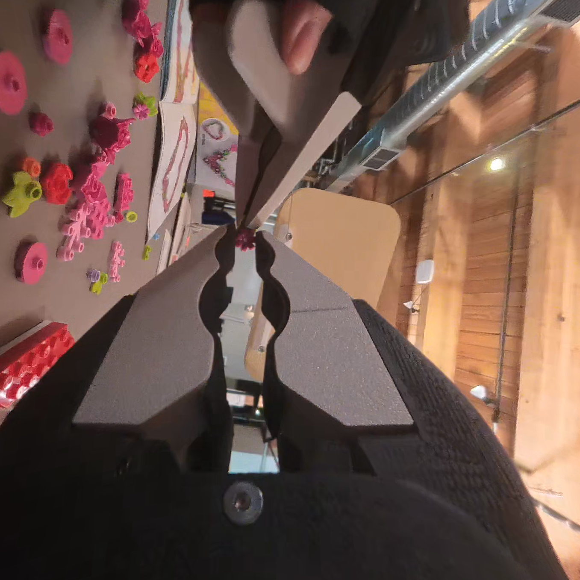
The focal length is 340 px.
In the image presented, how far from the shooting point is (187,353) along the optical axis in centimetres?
7.8

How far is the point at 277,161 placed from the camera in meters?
0.137

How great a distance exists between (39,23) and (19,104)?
0.098ft

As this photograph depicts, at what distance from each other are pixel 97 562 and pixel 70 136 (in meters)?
0.143

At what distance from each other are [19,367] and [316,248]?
0.488m

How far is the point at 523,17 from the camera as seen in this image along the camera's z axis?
2.444m

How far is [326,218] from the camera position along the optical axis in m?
0.556

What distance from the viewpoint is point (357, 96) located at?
0.428ft

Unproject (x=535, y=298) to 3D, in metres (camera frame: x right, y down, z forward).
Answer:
(1.679, 0.029, 2.687)

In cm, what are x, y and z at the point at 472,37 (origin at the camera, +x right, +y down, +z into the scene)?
(149.8, -214.8, 295.4)

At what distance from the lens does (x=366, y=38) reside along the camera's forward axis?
123mm

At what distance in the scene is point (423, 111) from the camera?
3.737 meters

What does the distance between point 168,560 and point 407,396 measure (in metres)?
0.050

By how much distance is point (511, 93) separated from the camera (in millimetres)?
3660

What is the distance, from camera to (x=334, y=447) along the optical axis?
0.064 m

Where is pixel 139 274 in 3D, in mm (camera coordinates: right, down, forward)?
(-142, -16, 302)
